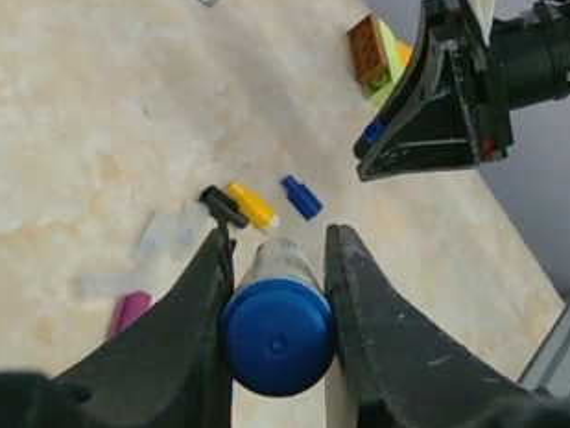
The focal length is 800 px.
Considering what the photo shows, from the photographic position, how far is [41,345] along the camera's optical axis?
1.241ft

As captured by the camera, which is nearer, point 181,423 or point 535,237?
point 181,423

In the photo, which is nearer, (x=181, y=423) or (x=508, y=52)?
(x=181, y=423)

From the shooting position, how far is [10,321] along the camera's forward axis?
37.2 cm

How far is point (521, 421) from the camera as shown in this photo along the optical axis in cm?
3.5

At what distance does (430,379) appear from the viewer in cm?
8.1

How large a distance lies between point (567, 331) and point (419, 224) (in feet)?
0.663

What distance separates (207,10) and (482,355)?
1.130ft

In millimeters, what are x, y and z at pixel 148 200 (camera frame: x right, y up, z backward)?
(-80, 9, -469)

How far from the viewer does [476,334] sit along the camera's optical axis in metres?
0.648

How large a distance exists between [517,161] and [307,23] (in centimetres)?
28.7

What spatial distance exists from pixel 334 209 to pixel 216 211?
0.414ft

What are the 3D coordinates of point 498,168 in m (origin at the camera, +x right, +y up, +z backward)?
(0.228, 0.049, -0.848)

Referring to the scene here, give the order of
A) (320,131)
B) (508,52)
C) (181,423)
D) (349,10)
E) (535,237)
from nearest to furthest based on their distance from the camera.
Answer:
(181,423) < (508,52) < (320,131) < (349,10) < (535,237)

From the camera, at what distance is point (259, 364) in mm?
107

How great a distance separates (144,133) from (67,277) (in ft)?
0.395

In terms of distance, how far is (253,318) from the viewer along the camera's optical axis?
107 mm

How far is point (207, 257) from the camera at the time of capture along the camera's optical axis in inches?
4.94

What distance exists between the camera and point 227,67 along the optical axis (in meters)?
0.584

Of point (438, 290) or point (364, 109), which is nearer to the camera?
point (438, 290)

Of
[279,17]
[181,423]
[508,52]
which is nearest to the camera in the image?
[181,423]

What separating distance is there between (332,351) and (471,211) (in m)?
0.659

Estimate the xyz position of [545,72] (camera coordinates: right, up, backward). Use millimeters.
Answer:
(158, 86, -479)
